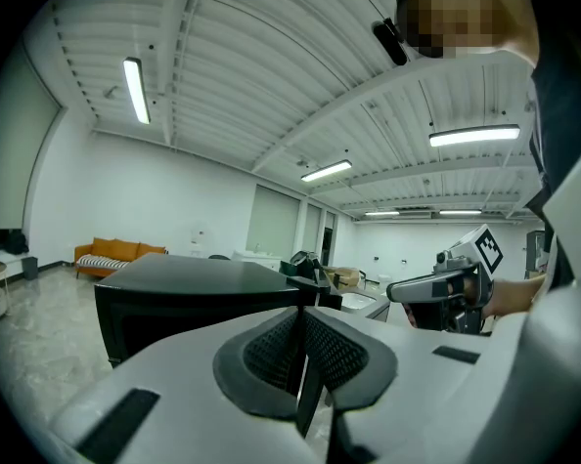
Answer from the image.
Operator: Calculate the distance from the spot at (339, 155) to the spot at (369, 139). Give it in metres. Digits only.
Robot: 0.69
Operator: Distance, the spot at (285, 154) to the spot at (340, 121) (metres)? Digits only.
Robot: 1.38
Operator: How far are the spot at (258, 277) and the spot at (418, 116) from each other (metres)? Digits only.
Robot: 2.56
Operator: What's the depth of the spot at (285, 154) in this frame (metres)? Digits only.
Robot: 2.89
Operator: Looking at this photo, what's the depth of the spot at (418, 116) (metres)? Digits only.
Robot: 1.25
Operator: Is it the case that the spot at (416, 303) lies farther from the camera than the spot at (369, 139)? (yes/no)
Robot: No
